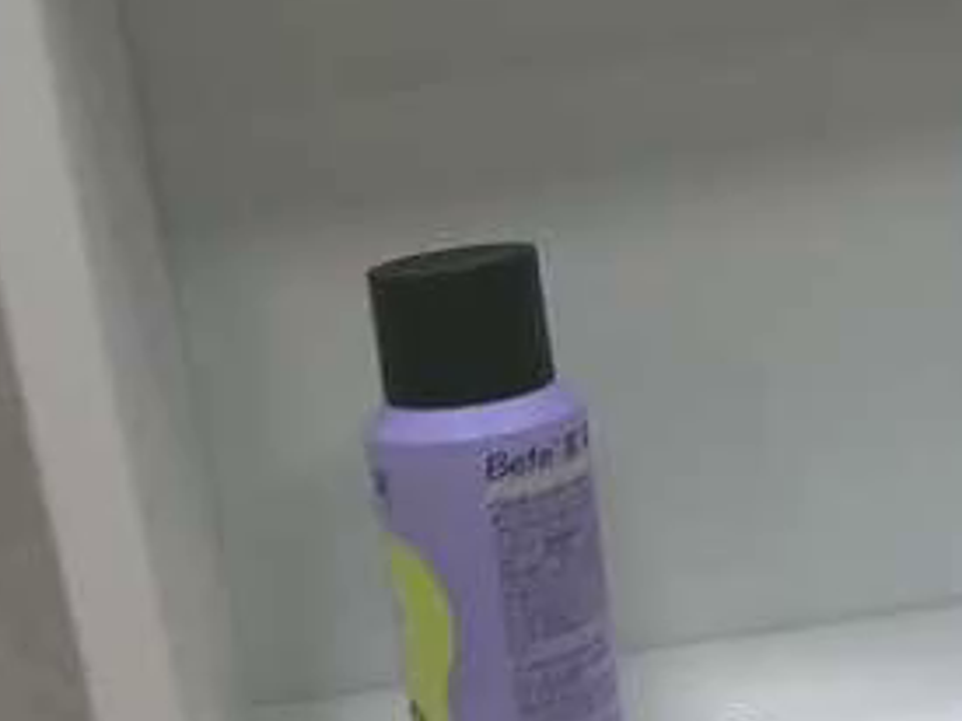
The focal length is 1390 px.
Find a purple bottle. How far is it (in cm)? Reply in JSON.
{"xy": [494, 579], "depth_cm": 26.6}
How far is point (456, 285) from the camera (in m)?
0.261
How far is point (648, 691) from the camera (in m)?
0.346
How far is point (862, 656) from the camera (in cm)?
34.6
